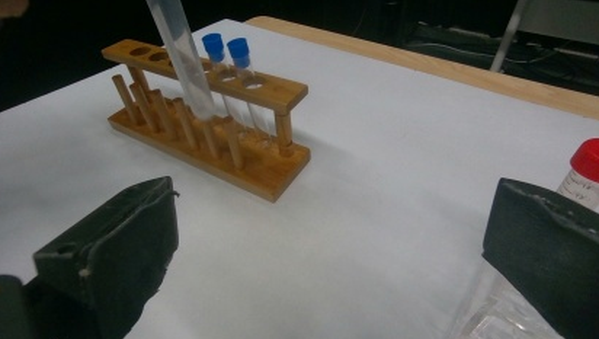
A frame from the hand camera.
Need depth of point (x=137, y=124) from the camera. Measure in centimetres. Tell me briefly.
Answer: About 35.8 centimeters.
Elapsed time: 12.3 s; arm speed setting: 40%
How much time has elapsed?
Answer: The elapsed time is 12.3 s.
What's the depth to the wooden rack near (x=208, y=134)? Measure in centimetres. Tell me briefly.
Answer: The depth is 28.9 centimeters.
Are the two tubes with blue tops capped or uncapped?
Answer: Capped
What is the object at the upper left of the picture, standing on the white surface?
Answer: It is a wooden test tube rack.
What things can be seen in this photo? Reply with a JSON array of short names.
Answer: ["wooden test tube rack", "tubes with blue caps", "large clear tube", "container with a red cap", "clear plastic object", "white table surface", "dark gripper fingers"]
